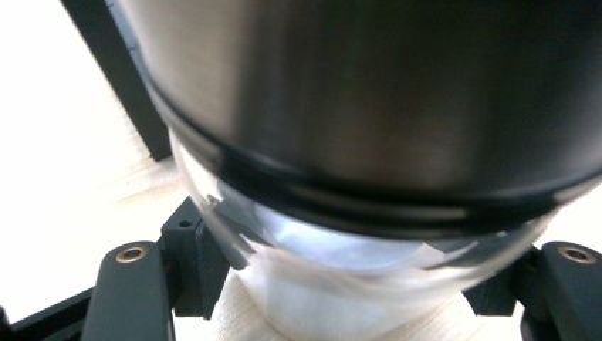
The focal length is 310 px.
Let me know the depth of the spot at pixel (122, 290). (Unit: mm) I'd say 58 mm.
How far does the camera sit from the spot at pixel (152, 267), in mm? Roughly 63 mm from the viewpoint.
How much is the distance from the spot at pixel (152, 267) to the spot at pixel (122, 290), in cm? Estimated: 0.7 cm.
